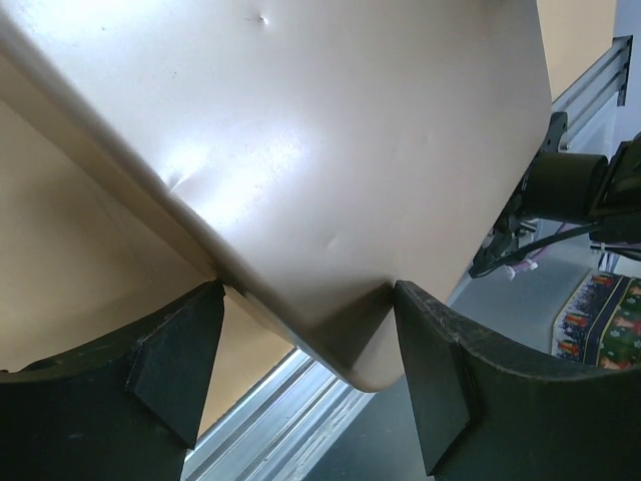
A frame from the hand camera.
(1) For this image, is the camera closer to point x=594, y=31 or not, when compared with the box at pixel x=301, y=150?
Options: No | Yes
Solution: No
(2) How far does the box at pixel x=301, y=150 sit from point x=449, y=259?
Options: 4.2 centimetres | 1.9 centimetres | 0.9 centimetres | 9.2 centimetres
Solution: 9.2 centimetres
(3) Can you tell how far point x=530, y=304 is from the camera?
Options: 236.1 centimetres | 49.7 centimetres | 22.8 centimetres | 108.3 centimetres
Solution: 49.7 centimetres
(4) Along the viewing direction, how far away is point x=449, y=259?
Options: 34.4 centimetres | 8.5 centimetres | 17.1 centimetres | 4.2 centimetres
Solution: 17.1 centimetres
(5) I'd like the distance from the camera to point x=459, y=391.
Options: 7.9 centimetres | 4.5 centimetres | 2.6 centimetres
Solution: 7.9 centimetres
